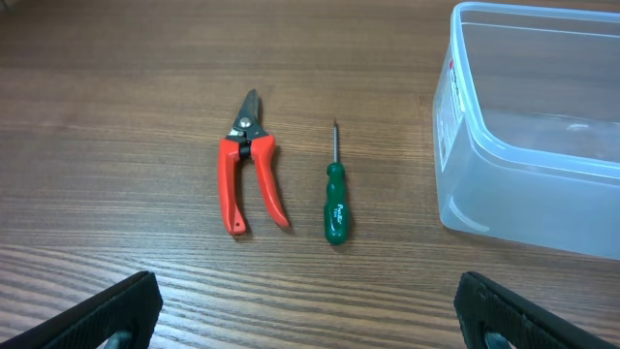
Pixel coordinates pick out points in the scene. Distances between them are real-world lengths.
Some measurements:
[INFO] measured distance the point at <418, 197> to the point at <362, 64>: 20.5 centimeters
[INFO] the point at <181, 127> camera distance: 31.8 centimeters
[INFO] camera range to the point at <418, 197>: 26.2 centimeters
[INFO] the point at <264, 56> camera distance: 40.5 centimeters
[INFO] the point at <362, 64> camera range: 39.2 centimeters
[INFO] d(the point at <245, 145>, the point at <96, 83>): 22.7 centimeters
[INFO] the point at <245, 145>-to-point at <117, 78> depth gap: 9.0 centimeters
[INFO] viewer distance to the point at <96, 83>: 36.9 centimeters
